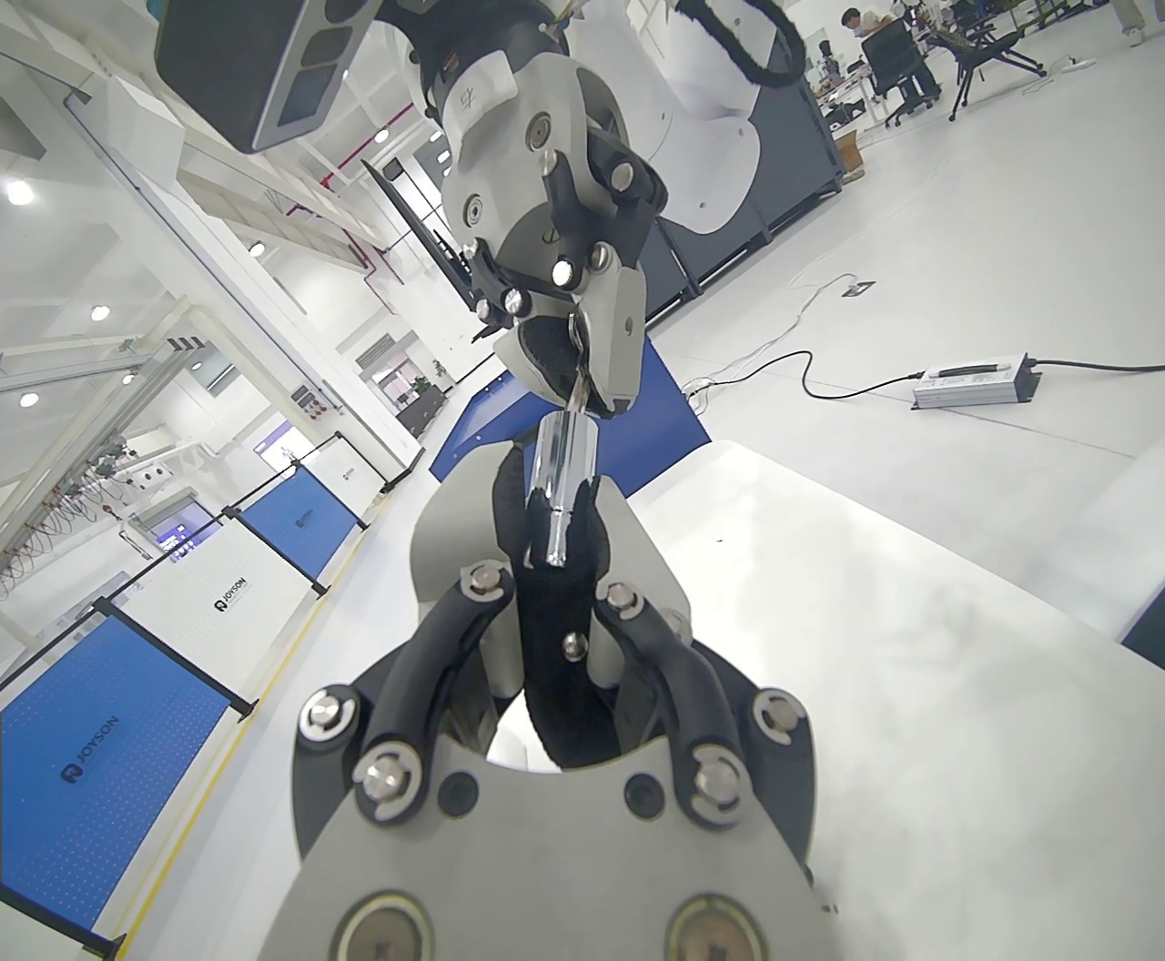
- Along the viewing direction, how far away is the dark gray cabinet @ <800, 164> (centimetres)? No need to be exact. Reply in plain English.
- Close to 359 cm.
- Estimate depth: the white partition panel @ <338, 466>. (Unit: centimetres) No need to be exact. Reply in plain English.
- 568 cm.
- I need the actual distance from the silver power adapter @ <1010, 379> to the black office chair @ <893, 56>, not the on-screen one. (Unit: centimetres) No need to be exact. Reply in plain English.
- roughly 541 cm
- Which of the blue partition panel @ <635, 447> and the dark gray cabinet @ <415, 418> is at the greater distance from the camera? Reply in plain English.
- That would be the dark gray cabinet.
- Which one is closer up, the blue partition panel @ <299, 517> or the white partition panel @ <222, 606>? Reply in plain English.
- Closer: the white partition panel
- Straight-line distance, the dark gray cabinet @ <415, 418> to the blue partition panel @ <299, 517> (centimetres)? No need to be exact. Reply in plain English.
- roughly 338 cm
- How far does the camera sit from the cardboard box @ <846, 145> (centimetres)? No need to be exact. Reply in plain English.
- Somewhere near 372 cm.
